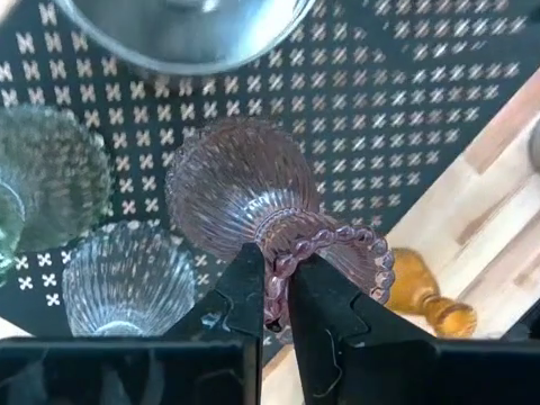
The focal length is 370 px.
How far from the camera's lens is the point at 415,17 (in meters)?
0.195

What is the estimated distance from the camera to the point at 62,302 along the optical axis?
18.3 centimetres

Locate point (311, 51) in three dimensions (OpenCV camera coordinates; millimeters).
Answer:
(20, -76, 186)

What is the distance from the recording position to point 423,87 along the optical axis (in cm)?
20.4

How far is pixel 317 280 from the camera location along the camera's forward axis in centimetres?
8.2

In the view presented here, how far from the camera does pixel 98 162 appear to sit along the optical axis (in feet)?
0.544

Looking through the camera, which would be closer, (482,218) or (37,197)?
(37,197)

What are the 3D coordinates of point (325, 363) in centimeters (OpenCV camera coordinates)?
(1.1, 3.3, 7.4)

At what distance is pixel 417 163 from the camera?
214mm

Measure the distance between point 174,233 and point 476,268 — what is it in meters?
0.372

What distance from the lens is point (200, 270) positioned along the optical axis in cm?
19.9

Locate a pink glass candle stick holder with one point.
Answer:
(244, 192)

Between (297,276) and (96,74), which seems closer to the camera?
(297,276)

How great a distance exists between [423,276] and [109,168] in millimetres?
310

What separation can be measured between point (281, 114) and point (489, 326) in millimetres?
419

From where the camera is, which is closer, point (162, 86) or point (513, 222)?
point (162, 86)

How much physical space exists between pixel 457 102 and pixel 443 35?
37 mm

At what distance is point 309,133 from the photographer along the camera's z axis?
19.5 cm
